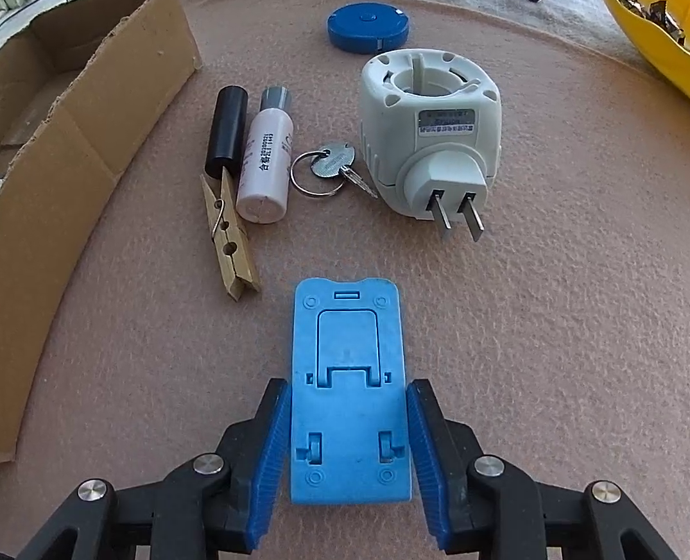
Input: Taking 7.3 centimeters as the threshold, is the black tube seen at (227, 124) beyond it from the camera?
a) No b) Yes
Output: b
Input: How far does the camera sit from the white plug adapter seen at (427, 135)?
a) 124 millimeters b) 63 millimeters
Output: a
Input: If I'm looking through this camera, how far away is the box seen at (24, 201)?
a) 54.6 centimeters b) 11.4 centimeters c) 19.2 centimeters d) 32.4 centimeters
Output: b
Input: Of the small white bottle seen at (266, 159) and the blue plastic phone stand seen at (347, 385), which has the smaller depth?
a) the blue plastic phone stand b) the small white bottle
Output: a
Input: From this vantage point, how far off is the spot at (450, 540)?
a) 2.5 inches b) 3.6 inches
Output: a
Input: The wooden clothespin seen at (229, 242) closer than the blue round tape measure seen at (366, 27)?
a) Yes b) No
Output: a
